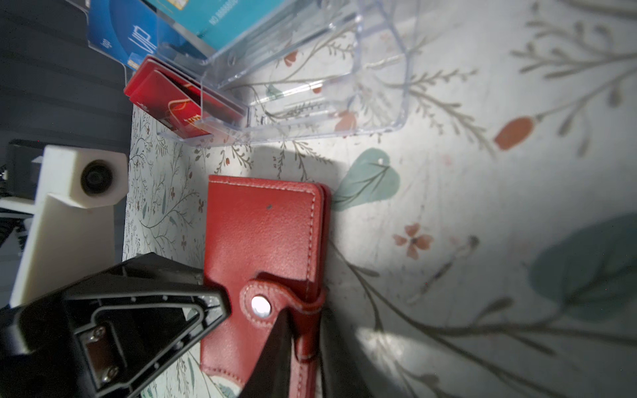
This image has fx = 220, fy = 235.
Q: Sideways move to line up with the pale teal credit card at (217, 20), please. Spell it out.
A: thirty-seven millimetres left
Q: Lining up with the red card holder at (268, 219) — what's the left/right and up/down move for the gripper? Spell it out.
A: sixteen millimetres left; thirty-four millimetres up
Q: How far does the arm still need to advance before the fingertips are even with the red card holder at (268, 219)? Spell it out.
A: twenty-three millimetres
